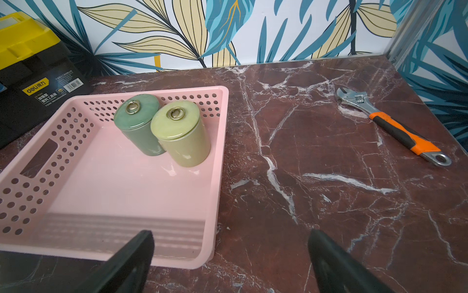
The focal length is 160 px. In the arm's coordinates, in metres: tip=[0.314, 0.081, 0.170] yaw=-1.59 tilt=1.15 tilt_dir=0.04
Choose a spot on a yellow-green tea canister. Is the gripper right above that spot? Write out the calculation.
Yellow-green tea canister: at (178, 127)
Going straight down, the gripper lands at: (244, 265)
Gap right in the image ≈ -0.086 m
Gap up in the image ≈ 0.147 m
Image right, in the arm's axes = (cos(yaw), sin(yaw)) = (cos(-1.59), sin(-1.59)) = (-0.019, -1.000)
Image up, in the arm's axes = (-sin(yaw), cos(yaw)) = (1.000, -0.019)
Move = gap right × image right + gap up × image up = -0.086 × (-0.019, -1.000) + 0.147 × (1.000, -0.019) = (0.149, 0.083) m
New position = tip + move = (0.314, 0.081) + (0.149, 0.083) = (0.463, 0.164) m
Distance to move = √(0.149² + 0.083²) = 0.171 m
Lined up (within 0.02 m)? 0.171 ≥ 0.02, so no
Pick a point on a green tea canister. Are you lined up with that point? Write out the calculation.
Green tea canister: at (135, 112)
Going straight down, the gripper lands at: (244, 265)
Gap right in the image ≈ -0.167 m
Gap up in the image ≈ 0.186 m
Image right, in the arm's axes = (cos(yaw), sin(yaw)) = (cos(-1.59), sin(-1.59)) = (-0.019, -1.000)
Image up, in the arm's axes = (-sin(yaw), cos(yaw)) = (1.000, -0.019)
Move = gap right × image right + gap up × image up = -0.167 × (-0.019, -1.000) + 0.186 × (1.000, -0.019) = (0.189, 0.163) m
New position = tip + move = (0.314, 0.081) + (0.189, 0.163) = (0.503, 0.244) m
Distance to move = √(0.189² + 0.163²) = 0.250 m
Lined up (within 0.02 m)? 0.250 ≥ 0.02, so no
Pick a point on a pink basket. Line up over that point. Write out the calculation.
Pink basket: at (85, 191)
Going straight down, the gripper lands at: (244, 265)
Gap right in the image ≈ -0.294 m
Gap up in the image ≈ 0.104 m
Image right, in the arm's axes = (cos(yaw), sin(yaw)) = (cos(-1.59), sin(-1.59)) = (-0.019, -1.000)
Image up, in the arm's axes = (-sin(yaw), cos(yaw)) = (1.000, -0.019)
Move = gap right × image right + gap up × image up = -0.294 × (-0.019, -1.000) + 0.104 × (1.000, -0.019) = (0.110, 0.292) m
New position = tip + move = (0.314, 0.081) + (0.110, 0.292) = (0.424, 0.373) m
Distance to move = √(0.110² + 0.292²) = 0.312 m
Lined up before the move (within 0.02 m)? 0.312 ≥ 0.02, so no
